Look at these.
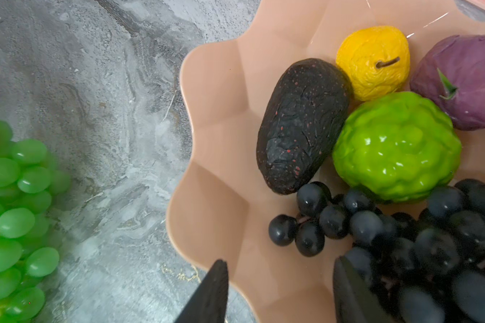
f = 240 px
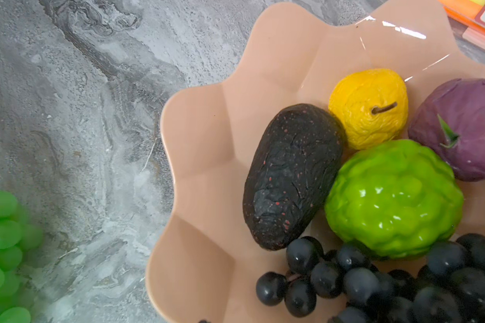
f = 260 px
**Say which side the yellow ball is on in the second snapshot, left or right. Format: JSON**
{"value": "right"}

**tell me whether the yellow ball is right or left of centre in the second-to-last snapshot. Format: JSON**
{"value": "right"}

